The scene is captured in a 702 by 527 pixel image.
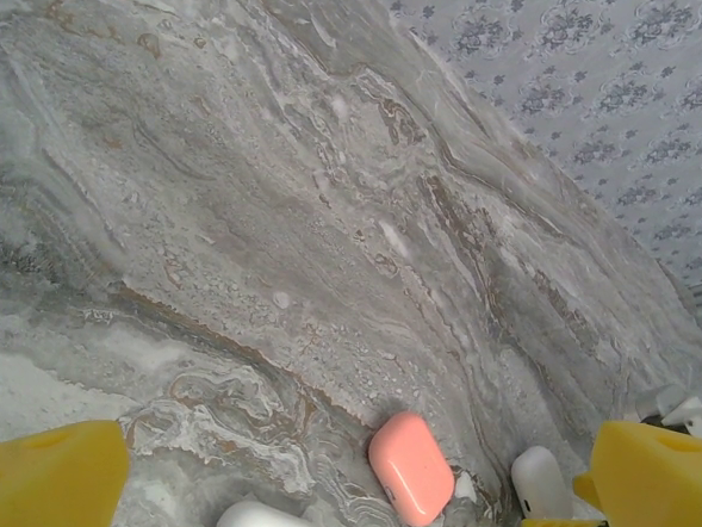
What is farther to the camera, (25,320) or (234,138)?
(234,138)

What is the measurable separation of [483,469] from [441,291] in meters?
0.131

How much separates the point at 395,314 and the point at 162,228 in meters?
0.163

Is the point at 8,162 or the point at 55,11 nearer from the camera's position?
the point at 8,162

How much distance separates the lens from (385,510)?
267mm

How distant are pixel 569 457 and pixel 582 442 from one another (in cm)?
3.1

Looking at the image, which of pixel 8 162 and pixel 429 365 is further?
pixel 429 365

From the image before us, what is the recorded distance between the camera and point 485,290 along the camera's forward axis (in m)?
0.405

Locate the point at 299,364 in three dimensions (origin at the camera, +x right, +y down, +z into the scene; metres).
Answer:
(-0.029, 0.057, 0.262)

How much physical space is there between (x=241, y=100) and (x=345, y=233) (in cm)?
10.8

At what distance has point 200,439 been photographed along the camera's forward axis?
8.47 inches

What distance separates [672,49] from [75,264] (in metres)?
0.591

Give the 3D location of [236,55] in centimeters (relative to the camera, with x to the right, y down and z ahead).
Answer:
(-7.6, -13.7, 30.9)

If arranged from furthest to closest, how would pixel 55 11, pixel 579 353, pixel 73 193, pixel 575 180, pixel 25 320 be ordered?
pixel 575 180 → pixel 579 353 → pixel 55 11 → pixel 73 193 → pixel 25 320

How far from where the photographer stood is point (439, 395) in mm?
327

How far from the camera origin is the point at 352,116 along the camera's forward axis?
366 millimetres

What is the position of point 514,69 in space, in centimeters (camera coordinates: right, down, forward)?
(18.7, -22.2, 53.9)

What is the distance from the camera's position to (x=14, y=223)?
195mm

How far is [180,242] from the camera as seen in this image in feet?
0.790

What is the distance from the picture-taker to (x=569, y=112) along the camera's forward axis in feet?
1.883

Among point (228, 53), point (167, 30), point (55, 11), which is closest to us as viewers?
point (55, 11)

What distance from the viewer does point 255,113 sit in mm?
303

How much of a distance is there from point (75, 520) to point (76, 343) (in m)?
0.140
